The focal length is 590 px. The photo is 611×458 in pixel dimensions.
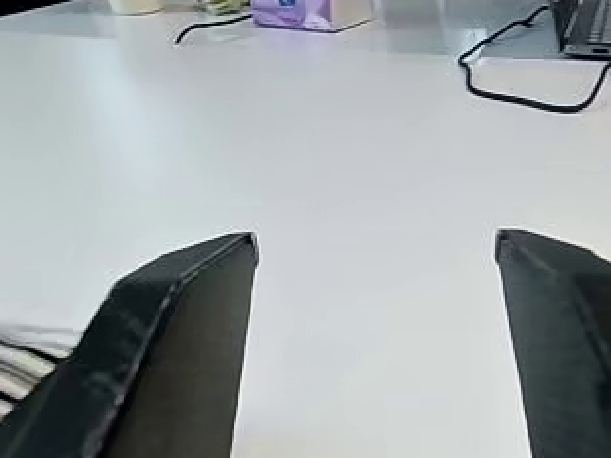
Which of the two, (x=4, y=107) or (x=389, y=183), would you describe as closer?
(x=389, y=183)

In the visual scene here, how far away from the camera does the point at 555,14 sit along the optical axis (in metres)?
0.56

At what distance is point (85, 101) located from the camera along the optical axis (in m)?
0.54

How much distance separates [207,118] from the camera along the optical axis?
0.48 metres

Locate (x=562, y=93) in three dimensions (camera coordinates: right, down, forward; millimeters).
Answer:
(213, -112, 467)

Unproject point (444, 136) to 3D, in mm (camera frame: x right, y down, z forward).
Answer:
(100, -66, 415)

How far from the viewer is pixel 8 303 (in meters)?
0.29

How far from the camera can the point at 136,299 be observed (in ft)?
0.24

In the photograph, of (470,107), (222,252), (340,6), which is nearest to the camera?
(222,252)

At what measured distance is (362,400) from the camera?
215 millimetres

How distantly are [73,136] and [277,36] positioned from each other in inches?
12.60

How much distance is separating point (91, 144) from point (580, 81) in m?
0.40

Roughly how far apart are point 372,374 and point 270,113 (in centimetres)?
30.2

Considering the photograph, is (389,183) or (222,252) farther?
(389,183)

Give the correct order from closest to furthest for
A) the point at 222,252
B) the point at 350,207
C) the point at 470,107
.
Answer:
the point at 222,252 < the point at 350,207 < the point at 470,107

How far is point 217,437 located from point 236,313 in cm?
1.9

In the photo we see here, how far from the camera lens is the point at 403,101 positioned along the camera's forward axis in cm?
48.3

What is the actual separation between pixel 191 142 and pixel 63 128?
0.12 metres

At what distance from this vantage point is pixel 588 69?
0.52 m

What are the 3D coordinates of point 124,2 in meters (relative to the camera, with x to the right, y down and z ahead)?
(-0.250, -0.318, 0.871)

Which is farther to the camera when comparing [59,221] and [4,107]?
[4,107]

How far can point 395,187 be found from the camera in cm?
35.2

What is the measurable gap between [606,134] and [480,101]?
4.31 inches
